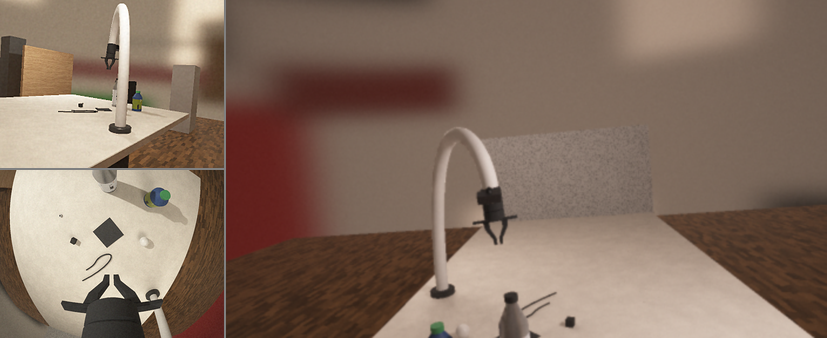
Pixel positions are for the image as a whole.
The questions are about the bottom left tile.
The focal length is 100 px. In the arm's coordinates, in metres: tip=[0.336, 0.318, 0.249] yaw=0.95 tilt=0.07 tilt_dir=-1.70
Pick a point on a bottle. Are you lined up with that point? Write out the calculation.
Bottle: at (105, 174)
Where the gripper would land: (114, 238)
Error right in the picture ≈ -0.017 m
Error up in the picture ≈ 0.198 m
Picture right, in the arm's axes = (cos(yaw), sin(yaw)) = (cos(0.95), sin(0.95)) = (0.582, 0.813)
Picture up, in the arm's axes = (-sin(yaw), cos(yaw)) = (-0.813, 0.582)
Move = error right × picture right + error up × picture up = -0.017 × (0.582, 0.813) + 0.198 × (-0.813, 0.582) = (-0.171, 0.101) m
New position = tip + move = (0.336, 0.318) + (-0.171, 0.101) = (0.165, 0.419) m
Length of the move = √((-0.171)² + 0.101²) = 0.199 m
Lined up (within 0.02 m)? 0.199 ≥ 0.02, so no
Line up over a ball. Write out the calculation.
Ball: at (144, 241)
Where the gripper would land: (114, 238)
Error right in the picture ≈ 0.115 m
Error up in the picture ≈ 0.000 m
Picture right, in the arm's axes = (cos(yaw), sin(yaw)) = (cos(0.95), sin(0.95)) = (0.582, 0.813)
Picture up, in the arm's axes = (-sin(yaw), cos(yaw)) = (-0.813, 0.582)
Move = error right × picture right + error up × picture up = 0.115 × (0.582, 0.813) + 0.000 × (-0.813, 0.582) = (0.067, 0.093) m
New position = tip + move = (0.336, 0.318) + (0.067, 0.093) = (0.403, 0.411) m
Length of the move = √(0.067² + 0.093²) = 0.115 m
Lined up before the move (within 0.02 m)? 0.115 ≥ 0.02, so no
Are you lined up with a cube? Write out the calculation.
Cube: at (73, 240)
Where the gripper would land: (114, 238)
Error right in the picture ≈ -0.173 m
Error up in the picture ≈ -0.002 m
Picture right, in the arm's axes = (cos(yaw), sin(yaw)) = (cos(0.95), sin(0.95)) = (0.582, 0.813)
Picture up, in the arm's axes = (-sin(yaw), cos(yaw)) = (-0.813, 0.582)
Move = error right × picture right + error up × picture up = -0.173 × (0.582, 0.813) + (-0.002) × (-0.813, 0.582) = (-0.099, -0.142) m
New position = tip + move = (0.336, 0.318) + (-0.099, -0.142) = (0.237, 0.176) m
Length of the move = √((-0.099)² + (-0.142)²) = 0.173 m
Lined up (within 0.02 m)? 0.173 ≥ 0.02, so no
